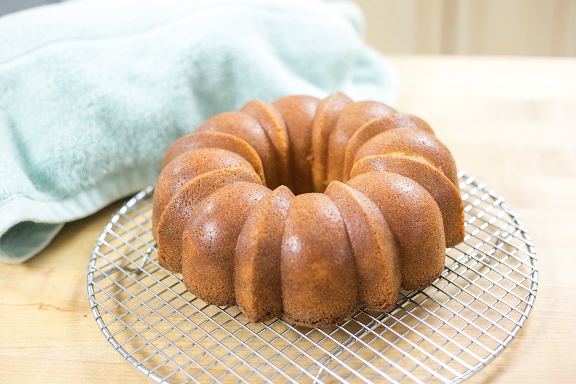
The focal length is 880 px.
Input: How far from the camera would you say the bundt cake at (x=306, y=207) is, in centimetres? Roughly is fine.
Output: 67 cm
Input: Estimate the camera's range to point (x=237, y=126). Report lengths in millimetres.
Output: 799 mm
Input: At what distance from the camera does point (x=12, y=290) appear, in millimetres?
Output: 786 mm
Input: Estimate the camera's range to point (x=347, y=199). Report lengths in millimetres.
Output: 676 mm
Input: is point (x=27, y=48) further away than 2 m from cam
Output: no
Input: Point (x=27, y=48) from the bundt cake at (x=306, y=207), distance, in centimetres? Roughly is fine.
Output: 36 cm
